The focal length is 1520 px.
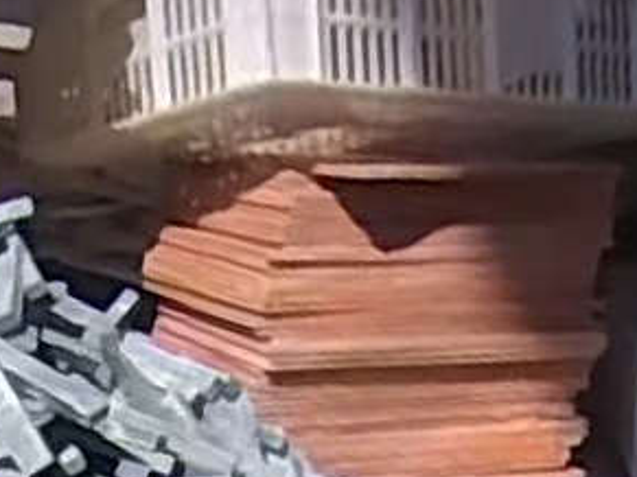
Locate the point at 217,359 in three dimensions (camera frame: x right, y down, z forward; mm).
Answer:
(-85, 102, 1276)

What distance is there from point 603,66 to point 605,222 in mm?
163

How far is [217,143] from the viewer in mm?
1311

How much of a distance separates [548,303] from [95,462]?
2.621 feet

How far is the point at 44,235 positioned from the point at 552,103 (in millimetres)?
526

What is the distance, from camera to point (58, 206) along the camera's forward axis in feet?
4.998

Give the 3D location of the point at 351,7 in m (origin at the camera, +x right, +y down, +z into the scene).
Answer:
(0.026, -0.185, 1.215)

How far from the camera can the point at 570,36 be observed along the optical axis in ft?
4.795

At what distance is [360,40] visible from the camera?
47.59 inches

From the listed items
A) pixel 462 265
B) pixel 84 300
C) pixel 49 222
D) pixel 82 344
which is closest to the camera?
pixel 82 344

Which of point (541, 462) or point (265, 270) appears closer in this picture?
point (265, 270)

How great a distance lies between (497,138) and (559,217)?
12.9 cm

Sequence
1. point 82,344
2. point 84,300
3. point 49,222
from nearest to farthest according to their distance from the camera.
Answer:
1. point 82,344
2. point 84,300
3. point 49,222

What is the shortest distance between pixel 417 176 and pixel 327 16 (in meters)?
0.168

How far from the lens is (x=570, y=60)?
145.2 cm

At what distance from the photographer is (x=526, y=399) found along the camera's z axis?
1.389 meters

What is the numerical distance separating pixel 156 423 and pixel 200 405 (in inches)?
1.68

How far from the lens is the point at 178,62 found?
1.189 meters

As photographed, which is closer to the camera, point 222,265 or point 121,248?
point 222,265

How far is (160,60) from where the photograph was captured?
120.2 cm

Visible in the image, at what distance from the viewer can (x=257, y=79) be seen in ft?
3.703

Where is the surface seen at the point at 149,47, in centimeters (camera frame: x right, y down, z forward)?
(-13.4, -15.2, 121.0)
